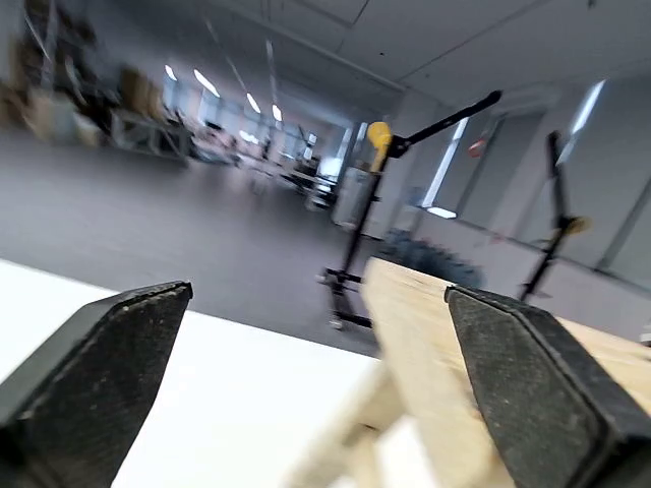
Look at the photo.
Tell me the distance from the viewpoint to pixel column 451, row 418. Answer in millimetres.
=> 86 mm
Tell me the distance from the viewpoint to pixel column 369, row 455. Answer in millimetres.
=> 167 mm
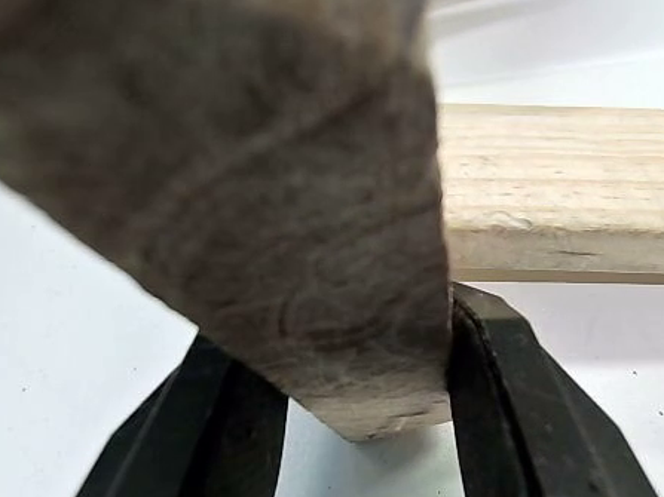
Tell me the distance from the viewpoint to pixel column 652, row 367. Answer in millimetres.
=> 106 mm
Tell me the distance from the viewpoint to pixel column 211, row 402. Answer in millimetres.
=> 60 mm
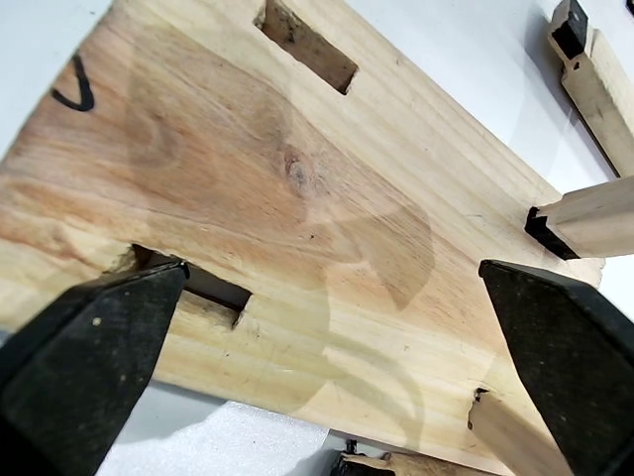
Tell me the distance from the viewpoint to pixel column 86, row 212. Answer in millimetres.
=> 79 mm
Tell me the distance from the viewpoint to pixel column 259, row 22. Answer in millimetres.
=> 105 mm
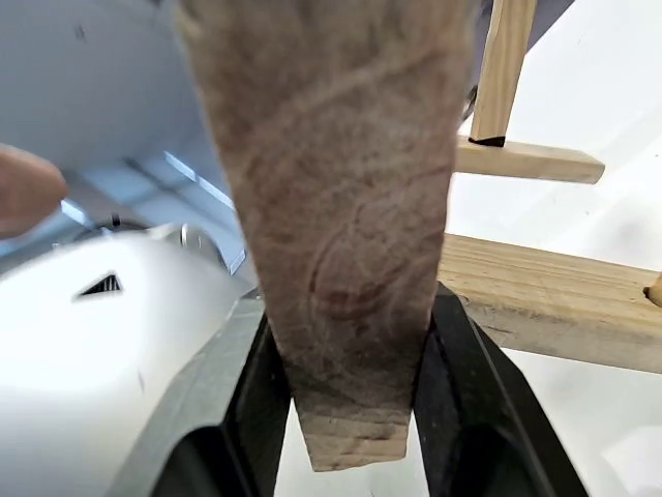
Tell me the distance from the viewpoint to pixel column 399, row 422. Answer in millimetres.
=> 84 mm
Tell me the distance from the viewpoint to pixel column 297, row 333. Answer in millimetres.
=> 64 mm
